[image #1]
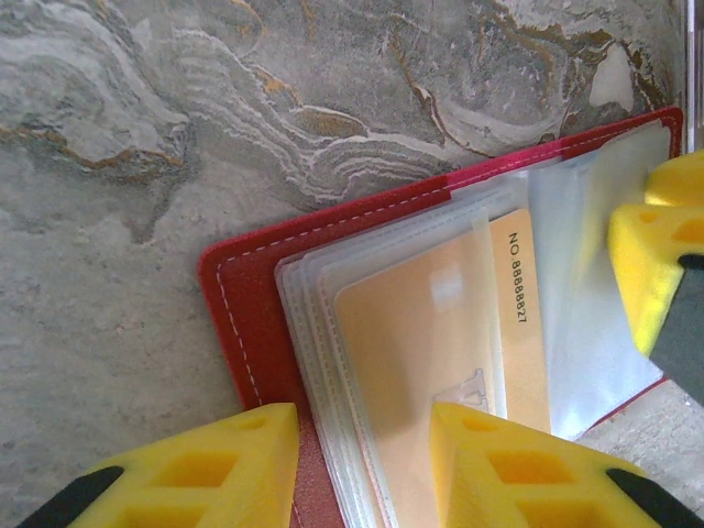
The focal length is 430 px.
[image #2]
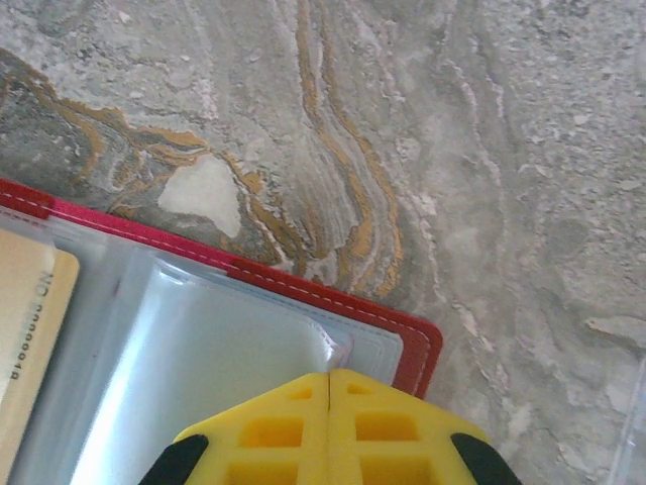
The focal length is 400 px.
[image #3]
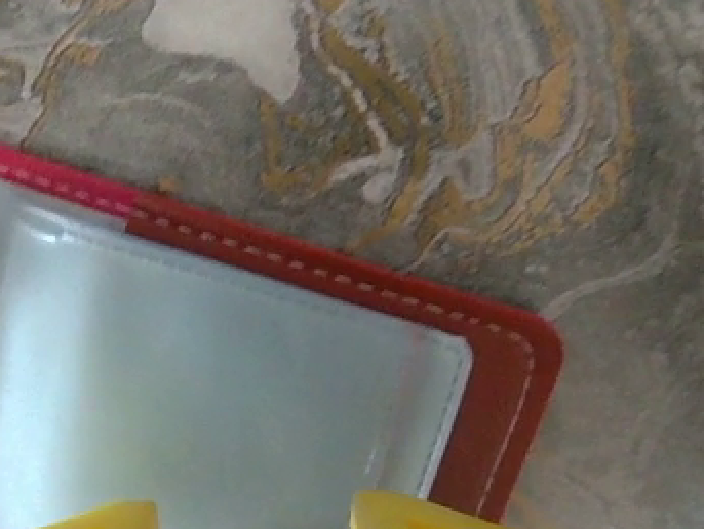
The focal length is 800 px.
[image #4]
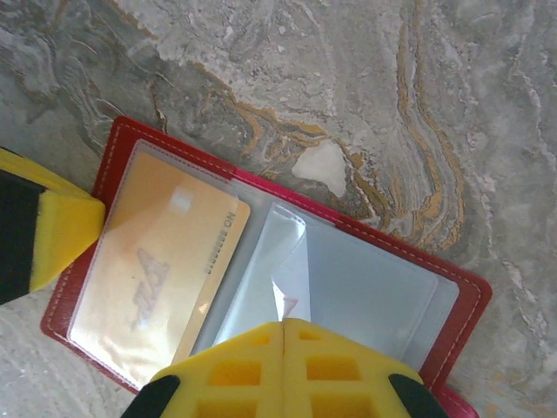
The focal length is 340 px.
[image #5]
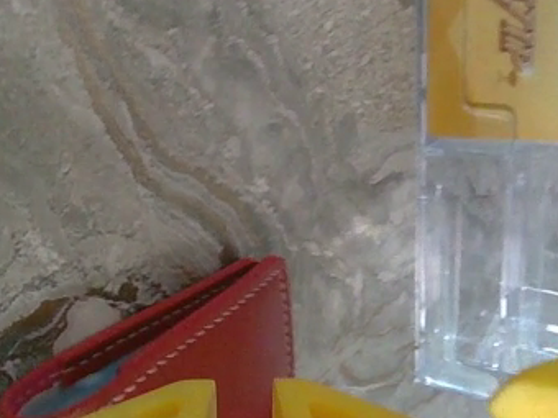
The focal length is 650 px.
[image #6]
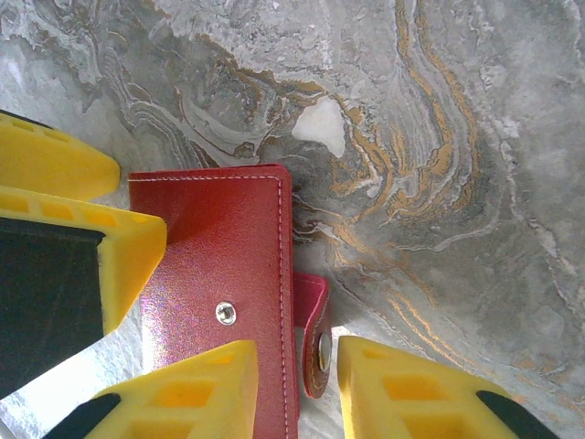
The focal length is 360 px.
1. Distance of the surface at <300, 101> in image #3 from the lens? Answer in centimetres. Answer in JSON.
{"value_cm": 10.4}
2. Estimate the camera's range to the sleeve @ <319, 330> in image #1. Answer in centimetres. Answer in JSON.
{"value_cm": 9.0}
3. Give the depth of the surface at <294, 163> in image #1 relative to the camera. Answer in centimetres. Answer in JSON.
{"value_cm": 8.7}
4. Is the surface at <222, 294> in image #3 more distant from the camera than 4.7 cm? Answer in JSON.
{"value": true}
